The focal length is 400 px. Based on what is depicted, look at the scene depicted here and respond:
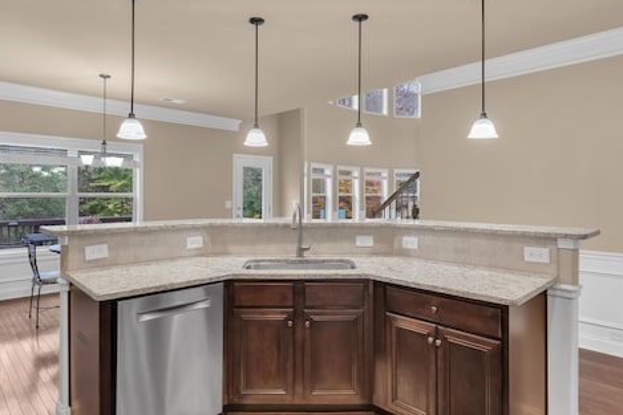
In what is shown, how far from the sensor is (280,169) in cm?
893

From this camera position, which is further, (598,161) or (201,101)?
(201,101)

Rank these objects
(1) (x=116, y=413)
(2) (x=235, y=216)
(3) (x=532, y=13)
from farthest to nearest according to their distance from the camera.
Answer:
(2) (x=235, y=216) → (3) (x=532, y=13) → (1) (x=116, y=413)

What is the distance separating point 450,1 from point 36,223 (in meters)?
5.72

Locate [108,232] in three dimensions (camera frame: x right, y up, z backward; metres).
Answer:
(-1.33, -0.16, -2.64)

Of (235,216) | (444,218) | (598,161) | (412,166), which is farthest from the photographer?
(412,166)

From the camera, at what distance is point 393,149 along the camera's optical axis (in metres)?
10.7

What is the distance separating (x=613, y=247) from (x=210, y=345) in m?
3.47

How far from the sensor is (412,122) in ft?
36.3

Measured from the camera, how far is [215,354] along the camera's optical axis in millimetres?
2452

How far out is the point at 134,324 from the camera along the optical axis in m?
2.11

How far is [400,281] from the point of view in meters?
2.38

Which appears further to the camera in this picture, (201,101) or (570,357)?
(201,101)

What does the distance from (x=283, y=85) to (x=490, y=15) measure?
105 inches

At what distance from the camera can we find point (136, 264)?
2765 millimetres

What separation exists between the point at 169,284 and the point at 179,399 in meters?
0.67

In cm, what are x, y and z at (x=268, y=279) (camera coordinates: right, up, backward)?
(-26, -44, -251)

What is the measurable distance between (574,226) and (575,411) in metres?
1.94

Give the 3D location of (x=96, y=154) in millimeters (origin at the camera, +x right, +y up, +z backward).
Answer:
(-3187, 796, -5908)

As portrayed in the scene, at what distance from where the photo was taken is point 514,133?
13.5ft

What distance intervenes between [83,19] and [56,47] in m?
0.85

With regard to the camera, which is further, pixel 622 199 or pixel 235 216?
pixel 235 216

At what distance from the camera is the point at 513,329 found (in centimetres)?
205
